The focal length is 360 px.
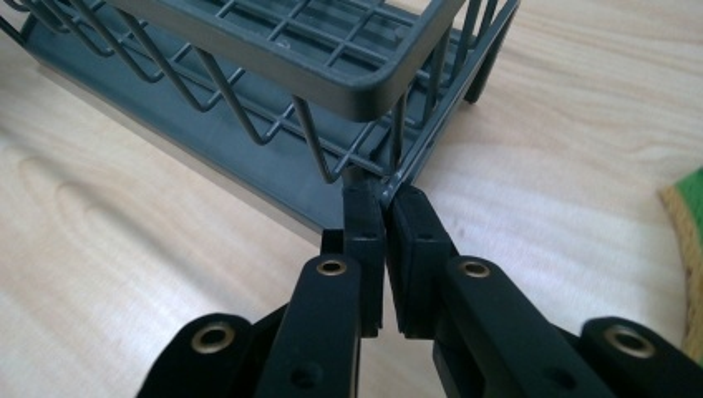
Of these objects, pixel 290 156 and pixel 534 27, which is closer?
pixel 290 156

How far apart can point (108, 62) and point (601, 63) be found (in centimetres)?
25.5

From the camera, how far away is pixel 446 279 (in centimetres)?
7.1

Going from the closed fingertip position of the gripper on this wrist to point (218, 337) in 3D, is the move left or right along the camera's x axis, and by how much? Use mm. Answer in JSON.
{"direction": "left", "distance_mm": 31}

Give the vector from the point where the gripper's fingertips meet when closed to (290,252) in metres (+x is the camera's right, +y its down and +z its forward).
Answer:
(-0.034, 0.014, 0.038)

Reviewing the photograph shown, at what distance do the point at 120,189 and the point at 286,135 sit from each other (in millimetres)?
83

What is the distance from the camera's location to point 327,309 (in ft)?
0.198

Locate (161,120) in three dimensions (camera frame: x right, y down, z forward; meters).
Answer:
(-0.093, -0.040, 0.177)

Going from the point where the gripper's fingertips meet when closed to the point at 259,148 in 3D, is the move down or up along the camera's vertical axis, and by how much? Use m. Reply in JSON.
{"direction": "up", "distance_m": 0.032}

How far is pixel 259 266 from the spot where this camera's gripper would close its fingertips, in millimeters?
63

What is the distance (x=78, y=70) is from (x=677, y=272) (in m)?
0.296

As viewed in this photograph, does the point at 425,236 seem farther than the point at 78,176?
No

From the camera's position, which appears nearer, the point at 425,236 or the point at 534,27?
the point at 425,236

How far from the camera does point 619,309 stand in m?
0.132

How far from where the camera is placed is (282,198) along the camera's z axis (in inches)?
6.02

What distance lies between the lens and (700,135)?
15.7 cm

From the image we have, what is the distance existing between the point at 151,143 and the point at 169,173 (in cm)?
2.1

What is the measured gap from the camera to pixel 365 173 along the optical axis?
5.35 inches

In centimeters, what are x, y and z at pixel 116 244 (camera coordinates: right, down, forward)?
(-10.3, 2.0, 15.8)

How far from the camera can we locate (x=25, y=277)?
0.156 meters

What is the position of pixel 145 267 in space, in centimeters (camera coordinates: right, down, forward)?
(-8.8, 2.9, 15.3)

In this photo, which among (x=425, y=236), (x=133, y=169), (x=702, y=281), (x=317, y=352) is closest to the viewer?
(x=317, y=352)

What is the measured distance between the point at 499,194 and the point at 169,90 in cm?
16.6

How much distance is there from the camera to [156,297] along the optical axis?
14.8 cm

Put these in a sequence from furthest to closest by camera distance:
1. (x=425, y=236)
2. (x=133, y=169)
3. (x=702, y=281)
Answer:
1. (x=133, y=169)
2. (x=702, y=281)
3. (x=425, y=236)

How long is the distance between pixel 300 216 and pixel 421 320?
3.11 inches

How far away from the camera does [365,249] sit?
7.8cm
